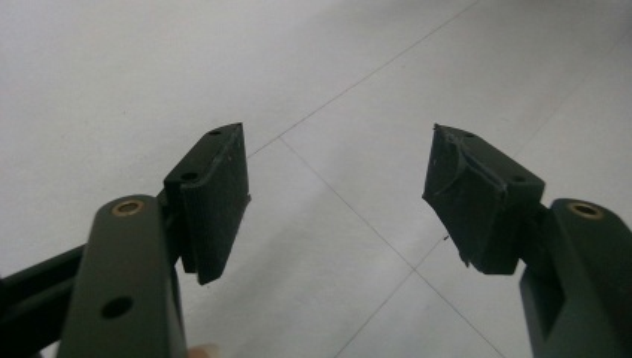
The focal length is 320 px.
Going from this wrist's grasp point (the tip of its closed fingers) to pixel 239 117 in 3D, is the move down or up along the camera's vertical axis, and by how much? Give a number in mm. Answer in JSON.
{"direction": "up", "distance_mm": 29}

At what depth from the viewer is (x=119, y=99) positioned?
6.81 inches

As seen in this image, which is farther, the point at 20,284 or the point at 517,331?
the point at 517,331

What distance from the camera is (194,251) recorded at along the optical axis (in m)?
0.081

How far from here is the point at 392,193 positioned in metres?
0.159

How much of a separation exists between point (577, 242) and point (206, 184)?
0.078 m

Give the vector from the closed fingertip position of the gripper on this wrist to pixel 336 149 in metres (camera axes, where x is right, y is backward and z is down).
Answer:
(0.006, -0.061, -0.011)

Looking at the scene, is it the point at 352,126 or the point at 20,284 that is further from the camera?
the point at 352,126

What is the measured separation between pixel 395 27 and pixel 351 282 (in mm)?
174

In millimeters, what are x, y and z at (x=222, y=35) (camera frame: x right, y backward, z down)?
(-59, -203, -91)

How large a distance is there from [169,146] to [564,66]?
253 millimetres

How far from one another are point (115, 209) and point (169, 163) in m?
0.089

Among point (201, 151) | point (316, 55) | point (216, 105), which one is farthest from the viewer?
point (316, 55)

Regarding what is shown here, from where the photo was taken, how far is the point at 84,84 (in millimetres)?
176

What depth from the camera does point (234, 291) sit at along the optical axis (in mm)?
132

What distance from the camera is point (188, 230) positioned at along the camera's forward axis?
0.078 m

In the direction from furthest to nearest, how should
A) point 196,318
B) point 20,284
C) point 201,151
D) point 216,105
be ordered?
1. point 216,105
2. point 196,318
3. point 201,151
4. point 20,284

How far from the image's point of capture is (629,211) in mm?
165

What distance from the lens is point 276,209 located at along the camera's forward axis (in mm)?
151

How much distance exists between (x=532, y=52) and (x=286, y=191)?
19.7cm

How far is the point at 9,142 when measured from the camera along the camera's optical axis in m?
0.155

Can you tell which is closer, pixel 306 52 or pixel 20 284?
pixel 20 284

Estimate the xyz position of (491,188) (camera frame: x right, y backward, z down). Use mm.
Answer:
(42, -78, 2)

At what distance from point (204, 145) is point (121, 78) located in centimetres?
12.7

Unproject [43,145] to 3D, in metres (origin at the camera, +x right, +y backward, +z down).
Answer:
(-0.133, -0.156, -0.016)

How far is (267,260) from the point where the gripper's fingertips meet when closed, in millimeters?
57

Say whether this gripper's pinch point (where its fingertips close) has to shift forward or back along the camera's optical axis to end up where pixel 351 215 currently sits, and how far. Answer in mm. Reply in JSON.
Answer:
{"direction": "forward", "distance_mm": 45}
